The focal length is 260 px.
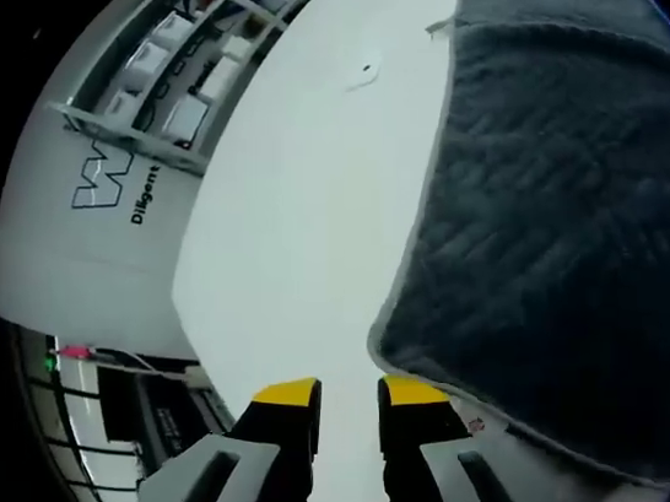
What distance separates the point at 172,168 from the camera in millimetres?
1890

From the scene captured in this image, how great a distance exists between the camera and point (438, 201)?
160mm

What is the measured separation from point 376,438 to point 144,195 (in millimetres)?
2409

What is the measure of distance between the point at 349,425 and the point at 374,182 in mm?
198

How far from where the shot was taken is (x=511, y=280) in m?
0.115

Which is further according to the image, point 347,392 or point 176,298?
point 176,298

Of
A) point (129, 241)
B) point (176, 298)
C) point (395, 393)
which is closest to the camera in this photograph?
point (395, 393)

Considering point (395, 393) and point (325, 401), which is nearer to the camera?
point (395, 393)

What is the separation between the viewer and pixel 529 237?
0.113 meters

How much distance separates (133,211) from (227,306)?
2.118m

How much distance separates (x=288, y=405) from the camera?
0.078 meters

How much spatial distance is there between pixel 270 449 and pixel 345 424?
0.468 ft

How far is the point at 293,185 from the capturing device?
0.301 m

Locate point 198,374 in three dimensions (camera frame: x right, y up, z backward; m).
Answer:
(-1.247, -1.093, -1.916)

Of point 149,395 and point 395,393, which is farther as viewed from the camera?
point 149,395

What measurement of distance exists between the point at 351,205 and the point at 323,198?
42 millimetres

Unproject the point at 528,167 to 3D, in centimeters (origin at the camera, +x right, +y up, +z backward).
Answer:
(11.7, 5.3, -12.0)

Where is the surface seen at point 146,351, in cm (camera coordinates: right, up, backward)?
(-169.6, -86.4, -174.4)

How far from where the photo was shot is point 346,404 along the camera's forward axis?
174 mm

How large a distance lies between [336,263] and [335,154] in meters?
0.120

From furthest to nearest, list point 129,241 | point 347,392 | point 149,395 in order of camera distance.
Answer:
point 129,241
point 149,395
point 347,392

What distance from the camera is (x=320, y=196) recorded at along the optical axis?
0.258 meters

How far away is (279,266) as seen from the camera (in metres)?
0.279
